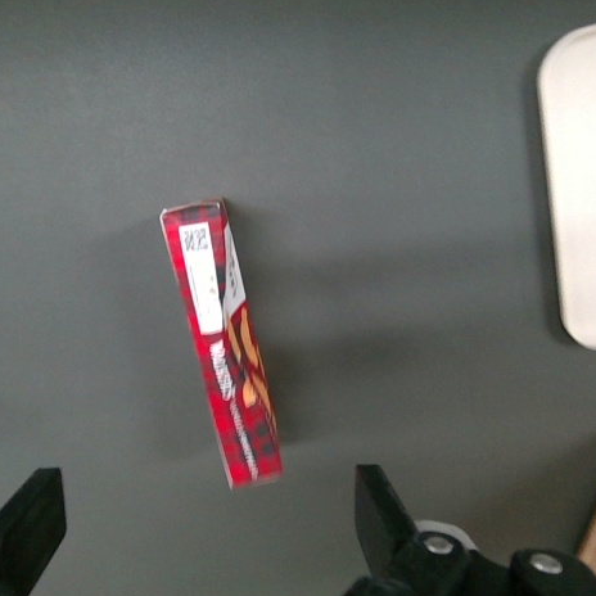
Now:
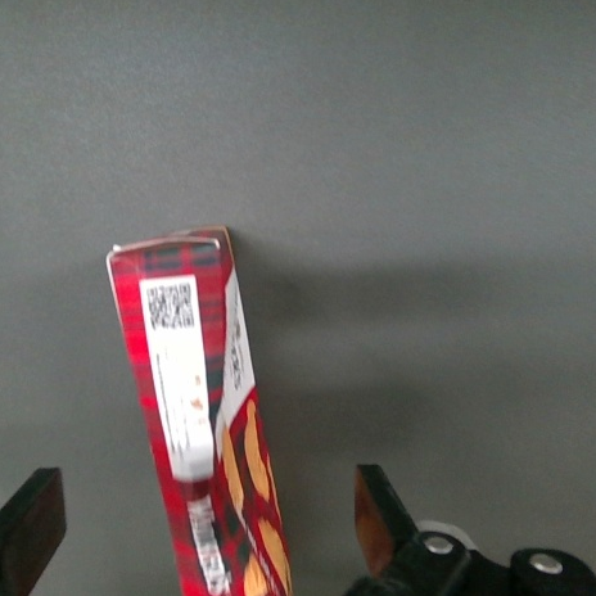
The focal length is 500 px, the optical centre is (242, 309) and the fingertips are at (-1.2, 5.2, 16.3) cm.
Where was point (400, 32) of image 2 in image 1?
[323, 66]
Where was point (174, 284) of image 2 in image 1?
[197, 228]
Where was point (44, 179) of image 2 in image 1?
[103, 173]
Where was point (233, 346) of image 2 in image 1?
[230, 270]
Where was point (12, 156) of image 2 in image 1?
[82, 159]
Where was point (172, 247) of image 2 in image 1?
[195, 208]
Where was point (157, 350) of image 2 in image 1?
[190, 264]
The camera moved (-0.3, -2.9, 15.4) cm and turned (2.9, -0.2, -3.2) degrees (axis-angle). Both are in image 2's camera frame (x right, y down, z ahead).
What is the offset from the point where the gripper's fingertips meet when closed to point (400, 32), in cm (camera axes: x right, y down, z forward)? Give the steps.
Match in image 1: (323, 66)
Lens distortion: small
Corrected for the turn = (323, 66) rotated by (-2.9, 0.2, 3.2) degrees = (335, 101)
Shift in y = 101 - 32 = 69 px
Pixels from centre = 101 - 309 = -208 px
Depth = (focal length * move down - pixels from centre * move ahead) / shift = (500 * (-2.9) - (-208) * 15.4) / 69 = (-1450 - (-3203.2)) / 69 = 1753.2 / 69 = 25.4 cm
Right of the camera = (x - centre x) * depth / focal length = (400 - 242) * 25.4 / 500 = 8.0 cm
Down from the camera = (y - centre y) * depth / focal length = (32 - 309) * 25.4 / 500 = -14.1 cm
Offset = (right, down, depth) - fingertips = (8.0, -14.1, 25.4) - (-1.2, 5.2, 16.3) = (9.2, -19.3, 9.1) cm
If I closed now, would that point be between the fingertips? no
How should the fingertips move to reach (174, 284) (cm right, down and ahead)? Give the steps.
Match in image 1: (197, 228)
Lens distortion: small
Corrected for the turn = (197, 228) rotated by (-2.9, 0.2, 3.2) degrees = (203, 251)
Shift in y = 251 - 284 = -33 px
Pixels from centre = 251 - 309 = -58 px
Depth = (focal length * move down - pixels from centre * move ahead) / shift = (500 * (-2.9) - (-58) * 15.4) / (-33) = (-1450 - (-893.2)) / (-33) = -556.8 / (-33) = 16.9 cm
Right of the camera = (x - centre x) * depth / focal length = (174 - 242) * 16.9 / 500 = -2.3 cm
Down from the camera = (y - centre y) * depth / focal length = (284 - 309) * 16.9 / 500 = -0.8 cm
Offset = (right, down, depth) - fingertips = (-2.3, -0.8, 16.9) - (-1.2, 5.2, 16.3) = (-1.1, -6.0, 0.6) cm
If I closed now, would that point be between the fingertips? no
